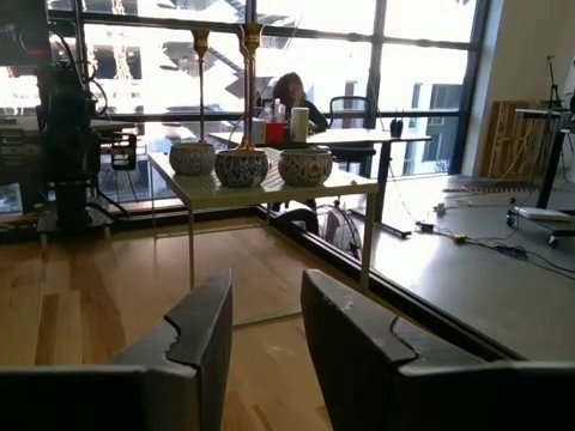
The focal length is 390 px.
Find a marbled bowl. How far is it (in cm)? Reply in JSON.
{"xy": [304, 165], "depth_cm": 42.7}
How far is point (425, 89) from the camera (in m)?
4.841
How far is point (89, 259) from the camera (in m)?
0.612
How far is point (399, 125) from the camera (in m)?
3.149
